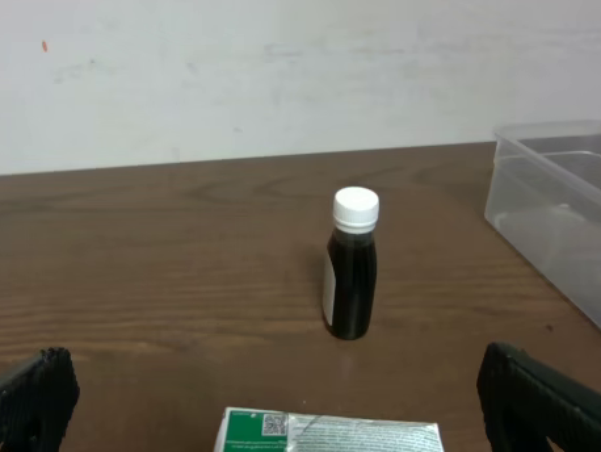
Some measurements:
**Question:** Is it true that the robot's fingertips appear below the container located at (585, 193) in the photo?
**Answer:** Yes.

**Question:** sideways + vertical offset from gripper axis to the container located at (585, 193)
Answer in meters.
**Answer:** Move the gripper 0.236 m right and 0.050 m down.

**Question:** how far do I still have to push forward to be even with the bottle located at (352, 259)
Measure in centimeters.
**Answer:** 17.7 cm in the pointing direction.

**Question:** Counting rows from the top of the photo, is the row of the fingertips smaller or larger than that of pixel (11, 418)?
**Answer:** The row number is smaller for the fingertips.

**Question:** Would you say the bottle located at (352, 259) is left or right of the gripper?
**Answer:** The answer is right.

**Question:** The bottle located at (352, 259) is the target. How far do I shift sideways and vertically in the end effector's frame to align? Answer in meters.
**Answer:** In the tool frame, pointing the fingers straight at the bottle located at (352, 259) calls for a shift of 0.058 m right and 0.082 m down.

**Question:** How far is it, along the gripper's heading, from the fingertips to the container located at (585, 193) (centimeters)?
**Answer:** About 21.8 cm, forward only.

